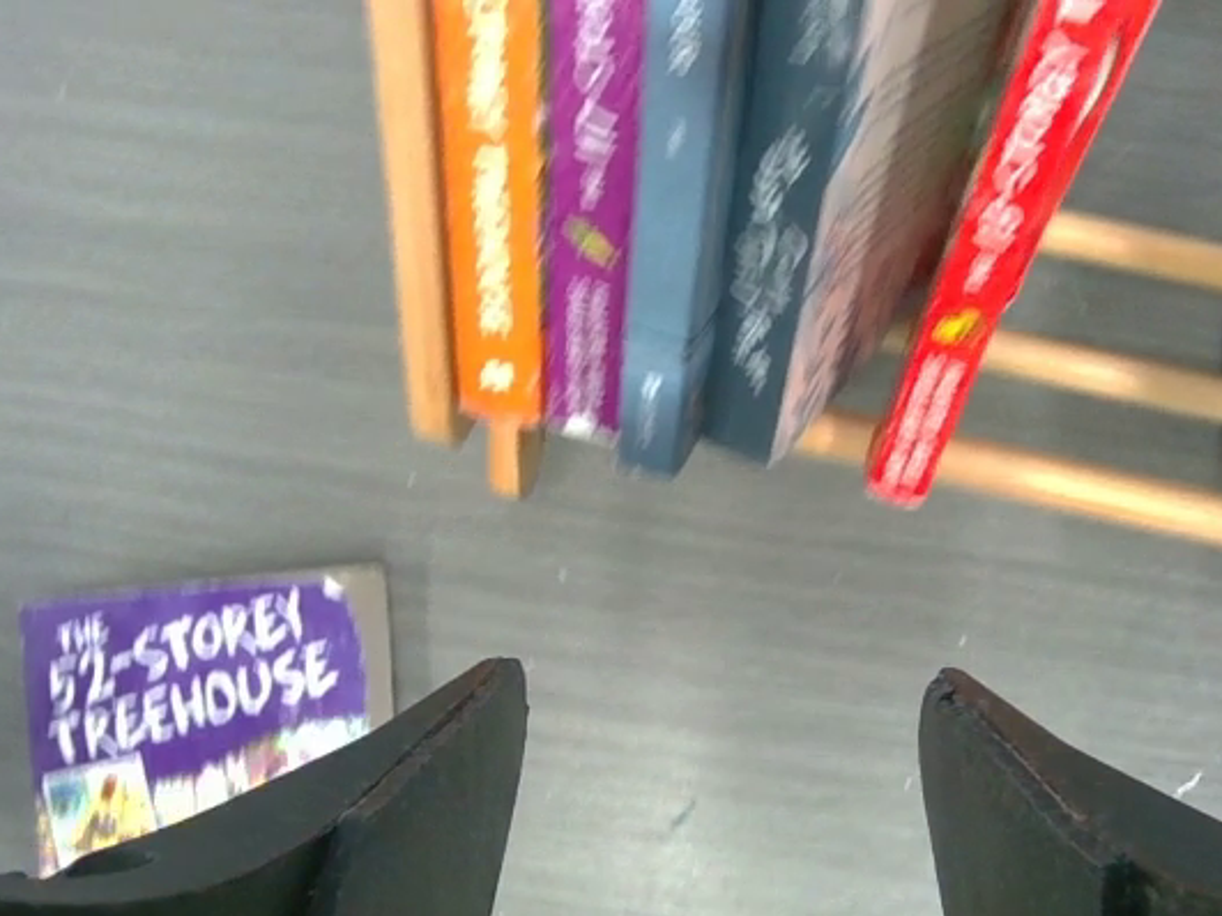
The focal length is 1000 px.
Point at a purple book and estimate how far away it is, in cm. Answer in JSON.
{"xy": [201, 684], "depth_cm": 35.8}
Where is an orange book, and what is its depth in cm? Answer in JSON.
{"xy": [507, 63], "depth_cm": 20.4}
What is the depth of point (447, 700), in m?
0.124
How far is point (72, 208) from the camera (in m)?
0.387
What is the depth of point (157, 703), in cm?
35.9
